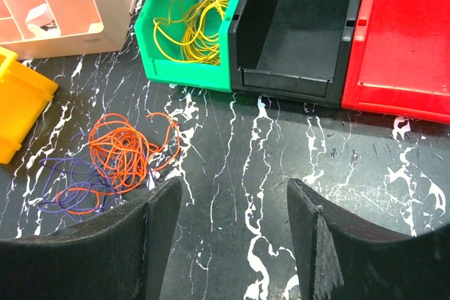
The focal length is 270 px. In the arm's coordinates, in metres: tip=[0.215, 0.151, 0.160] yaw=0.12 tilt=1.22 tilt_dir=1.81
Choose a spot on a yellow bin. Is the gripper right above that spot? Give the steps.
Yellow bin: at (18, 90)
Spot straight below the gripper: (280, 213)
Offset right in the image ≈ -0.361 m
Offset up in the image ≈ 0.180 m
Image right, in the arm's axes = (cos(yaw), sin(yaw)) = (cos(0.12), sin(0.12)) = (0.993, 0.120)
Image up, in the arm's axes = (-sin(yaw), cos(yaw)) = (-0.120, 0.993)
Move = offset right · image right + offset up · image up = -0.361 · (0.993, 0.120) + 0.180 · (-0.120, 0.993) = (-0.380, 0.135) m
Target = tip + move = (0.215, 0.151) + (-0.380, 0.135) = (-0.165, 0.286) m
Length of the move = √((-0.380)² + 0.135²) = 0.403 m
Lined up (within 0.02 m)? 0.403 ≥ 0.02, so no
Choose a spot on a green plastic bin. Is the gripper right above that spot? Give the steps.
Green plastic bin: at (200, 75)
Spot straight below the gripper: (280, 213)
Offset right in the image ≈ -0.079 m
Offset up in the image ≈ 0.158 m
Image right, in the arm's axes = (cos(yaw), sin(yaw)) = (cos(0.12), sin(0.12)) = (0.993, 0.120)
Image up, in the arm's axes = (-sin(yaw), cos(yaw)) = (-0.120, 0.993)
Move = offset right · image right + offset up · image up = -0.079 · (0.993, 0.120) + 0.158 · (-0.120, 0.993) = (-0.097, 0.147) m
Target = tip + move = (0.215, 0.151) + (-0.097, 0.147) = (0.118, 0.298) m
Length of the move = √((-0.097)² + 0.147²) = 0.176 m
Lined up (within 0.02 m)? 0.176 ≥ 0.02, so no
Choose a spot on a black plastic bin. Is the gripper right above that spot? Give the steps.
Black plastic bin: at (290, 34)
Spot straight below the gripper: (280, 213)
Offset right in the image ≈ 0.026 m
Offset up in the image ≈ 0.219 m
Image right, in the arm's axes = (cos(yaw), sin(yaw)) = (cos(0.12), sin(0.12)) = (0.993, 0.120)
Image up, in the arm's axes = (-sin(yaw), cos(yaw)) = (-0.120, 0.993)
Move = offset right · image right + offset up · image up = 0.026 · (0.993, 0.120) + 0.219 · (-0.120, 0.993) = (0.000, 0.221) m
Target = tip + move = (0.215, 0.151) + (0.000, 0.221) = (0.215, 0.372) m
Length of the move = √(0.000² + 0.221²) = 0.221 m
Lined up (within 0.02 m)? 0.221 ≥ 0.02, so no
